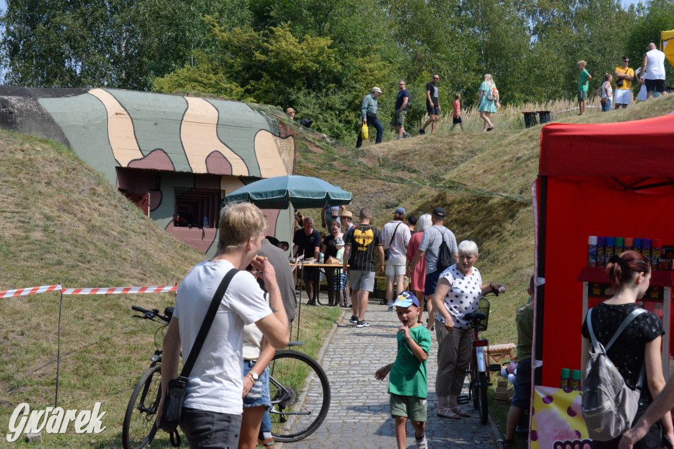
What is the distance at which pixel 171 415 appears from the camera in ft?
9.87

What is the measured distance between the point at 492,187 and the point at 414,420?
1614 centimetres

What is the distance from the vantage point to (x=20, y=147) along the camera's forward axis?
45.5 ft

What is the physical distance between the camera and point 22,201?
12.3 meters

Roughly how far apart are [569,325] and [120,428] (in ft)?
12.8

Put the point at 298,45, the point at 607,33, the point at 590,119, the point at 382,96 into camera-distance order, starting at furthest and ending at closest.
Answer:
the point at 607,33, the point at 382,96, the point at 298,45, the point at 590,119

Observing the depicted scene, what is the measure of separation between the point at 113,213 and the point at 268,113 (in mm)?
5442

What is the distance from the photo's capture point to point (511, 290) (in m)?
13.8

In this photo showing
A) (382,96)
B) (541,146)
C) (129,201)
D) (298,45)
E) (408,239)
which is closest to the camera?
(541,146)

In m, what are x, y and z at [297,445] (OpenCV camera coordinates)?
(-0.33, 1.86, 5.83)

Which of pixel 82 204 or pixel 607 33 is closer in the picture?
pixel 82 204

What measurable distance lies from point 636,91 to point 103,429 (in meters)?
49.7

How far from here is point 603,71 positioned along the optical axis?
182ft

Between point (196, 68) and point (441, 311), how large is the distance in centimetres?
3389

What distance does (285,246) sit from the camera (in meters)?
12.4

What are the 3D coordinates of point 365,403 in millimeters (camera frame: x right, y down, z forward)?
(291, 1824, 7039)

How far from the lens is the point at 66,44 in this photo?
4478 cm

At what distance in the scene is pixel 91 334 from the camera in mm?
8656

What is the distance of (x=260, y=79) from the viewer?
3322 cm

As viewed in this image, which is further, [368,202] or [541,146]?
[368,202]

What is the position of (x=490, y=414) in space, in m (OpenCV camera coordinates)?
(1.49, 1.84, 6.70)

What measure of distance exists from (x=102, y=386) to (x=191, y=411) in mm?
4794
